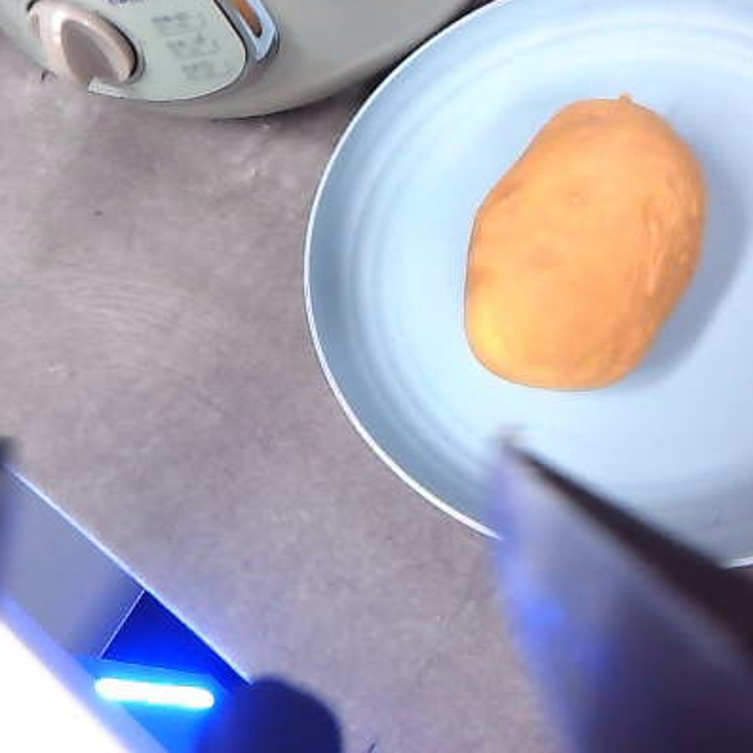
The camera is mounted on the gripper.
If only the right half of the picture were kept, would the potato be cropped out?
no
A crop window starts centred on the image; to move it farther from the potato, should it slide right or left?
left
